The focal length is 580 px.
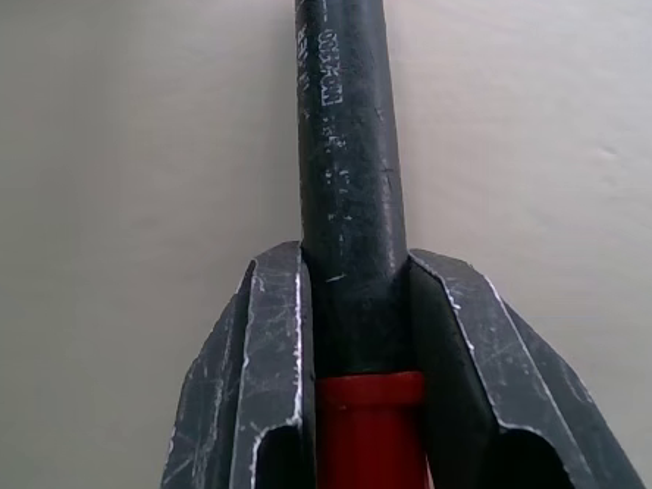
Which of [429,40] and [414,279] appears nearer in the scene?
[414,279]

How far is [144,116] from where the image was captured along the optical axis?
11.3cm

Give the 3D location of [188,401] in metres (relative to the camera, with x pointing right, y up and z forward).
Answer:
(-0.015, -0.017, 0.064)

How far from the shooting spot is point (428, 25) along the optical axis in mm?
125

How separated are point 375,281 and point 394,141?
27 millimetres

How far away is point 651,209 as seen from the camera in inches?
4.52

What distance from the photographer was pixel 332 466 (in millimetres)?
80

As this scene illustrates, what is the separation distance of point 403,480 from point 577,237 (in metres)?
0.060

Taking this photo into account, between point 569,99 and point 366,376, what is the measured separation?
0.259 feet

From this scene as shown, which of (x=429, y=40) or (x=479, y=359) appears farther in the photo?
(x=429, y=40)

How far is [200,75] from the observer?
0.385 ft

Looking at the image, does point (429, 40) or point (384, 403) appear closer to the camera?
point (384, 403)

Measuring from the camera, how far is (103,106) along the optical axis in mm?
112

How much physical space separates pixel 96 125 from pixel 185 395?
2.67 inches

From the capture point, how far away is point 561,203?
113 millimetres

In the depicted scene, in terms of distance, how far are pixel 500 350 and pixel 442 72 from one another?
0.072m

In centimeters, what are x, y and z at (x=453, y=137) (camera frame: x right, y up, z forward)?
(2.6, 2.2, 11.7)

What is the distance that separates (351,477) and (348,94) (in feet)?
0.194

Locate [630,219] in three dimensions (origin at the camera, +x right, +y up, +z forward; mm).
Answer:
(59, 5, 114)

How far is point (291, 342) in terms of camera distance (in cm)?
6.9

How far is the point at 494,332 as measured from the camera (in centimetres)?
7.1
